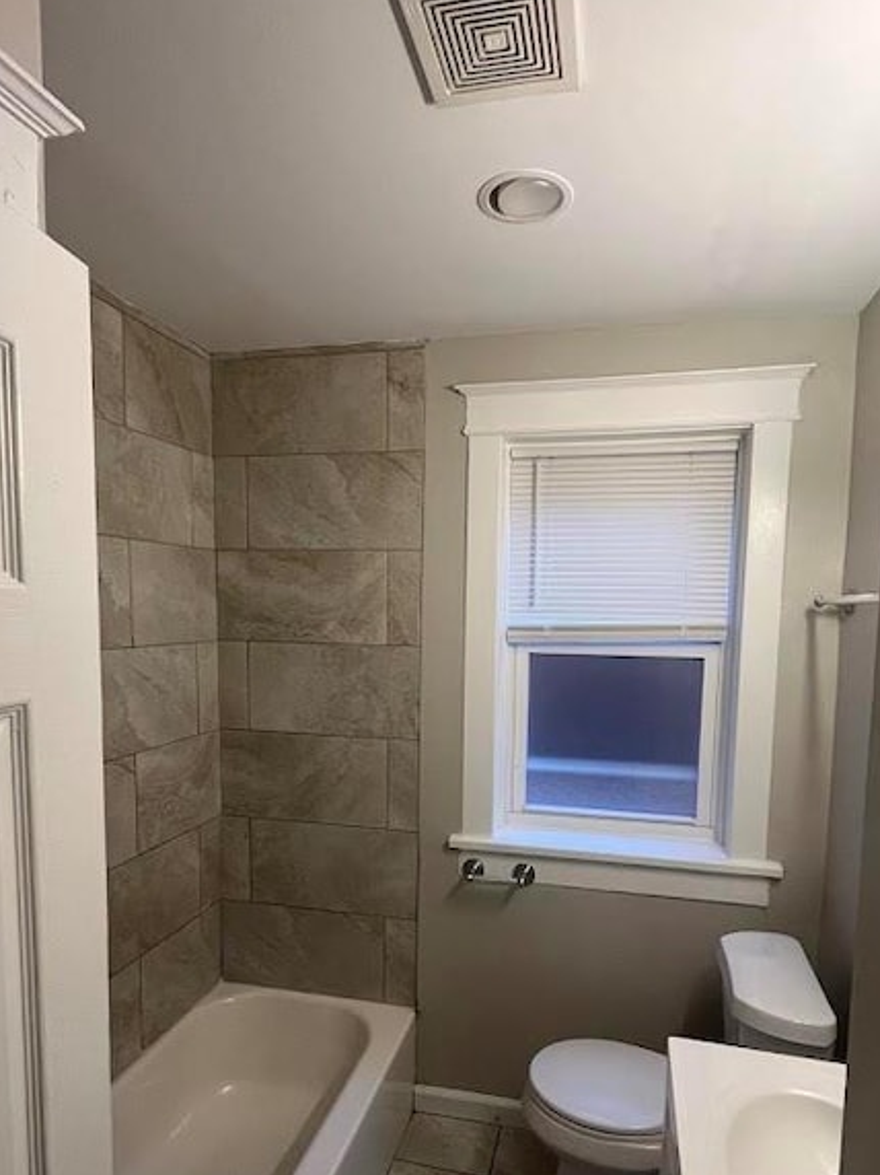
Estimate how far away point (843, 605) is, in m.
1.89
